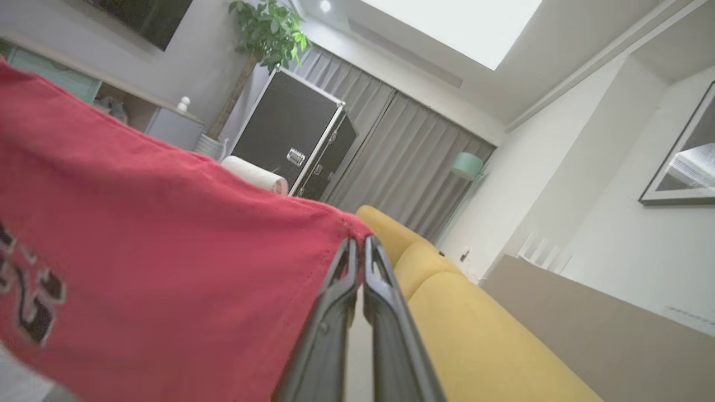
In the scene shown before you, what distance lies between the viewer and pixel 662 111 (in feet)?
4.314

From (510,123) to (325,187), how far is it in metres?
2.231

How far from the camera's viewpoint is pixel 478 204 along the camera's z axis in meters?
2.497

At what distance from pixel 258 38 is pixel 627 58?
2.850m

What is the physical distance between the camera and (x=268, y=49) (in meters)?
2.731

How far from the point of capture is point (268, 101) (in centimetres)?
238.6

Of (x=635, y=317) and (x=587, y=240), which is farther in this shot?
(x=587, y=240)

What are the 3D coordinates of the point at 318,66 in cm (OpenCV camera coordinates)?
(-50.3, -198.8, 346.3)

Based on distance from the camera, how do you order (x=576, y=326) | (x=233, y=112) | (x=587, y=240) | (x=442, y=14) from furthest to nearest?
(x=233, y=112) → (x=442, y=14) → (x=587, y=240) → (x=576, y=326)

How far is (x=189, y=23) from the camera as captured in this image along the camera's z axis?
2.248m

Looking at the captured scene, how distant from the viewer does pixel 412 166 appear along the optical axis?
11.024 feet

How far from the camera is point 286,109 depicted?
2370mm

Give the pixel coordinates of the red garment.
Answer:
(167, 234)

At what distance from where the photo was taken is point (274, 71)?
7.748 feet

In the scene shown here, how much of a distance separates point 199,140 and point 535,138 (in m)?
3.021

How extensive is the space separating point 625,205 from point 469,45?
1.928m

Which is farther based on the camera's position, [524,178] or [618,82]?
[524,178]

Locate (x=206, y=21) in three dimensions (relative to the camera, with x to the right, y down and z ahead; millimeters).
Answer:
(-1344, -1790, 2375)
